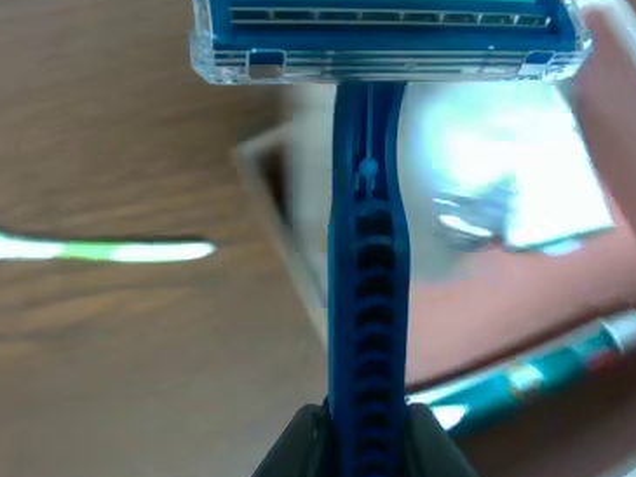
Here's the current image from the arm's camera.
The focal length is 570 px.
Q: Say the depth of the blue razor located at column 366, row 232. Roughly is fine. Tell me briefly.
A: Maybe 8 cm.
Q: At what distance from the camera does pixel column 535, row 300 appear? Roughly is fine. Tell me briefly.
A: About 31 cm.
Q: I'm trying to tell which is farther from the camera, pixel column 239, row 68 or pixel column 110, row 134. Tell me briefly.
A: Pixel column 110, row 134.
